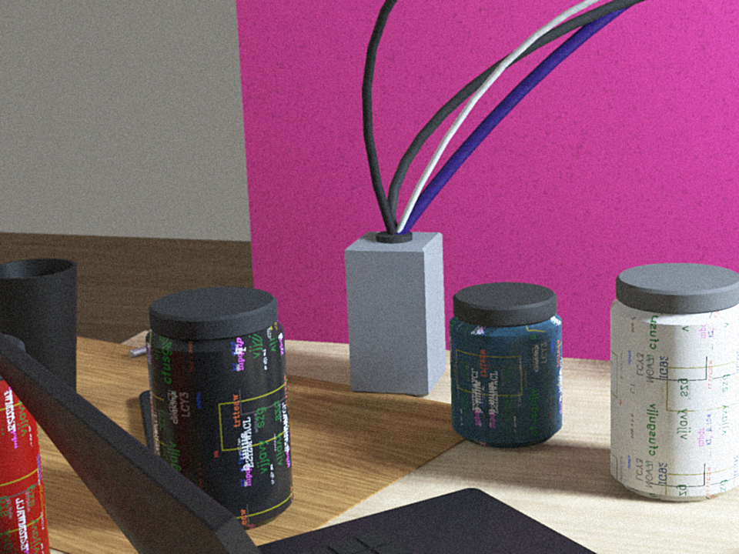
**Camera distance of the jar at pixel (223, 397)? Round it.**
81 cm

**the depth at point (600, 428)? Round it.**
100 cm

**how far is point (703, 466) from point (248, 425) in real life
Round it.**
29 cm

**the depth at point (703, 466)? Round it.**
85 cm

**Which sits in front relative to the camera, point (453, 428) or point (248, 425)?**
Point (248, 425)

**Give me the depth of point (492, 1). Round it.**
140 cm

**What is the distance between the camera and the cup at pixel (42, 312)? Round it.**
106 cm

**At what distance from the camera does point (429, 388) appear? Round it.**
108 cm

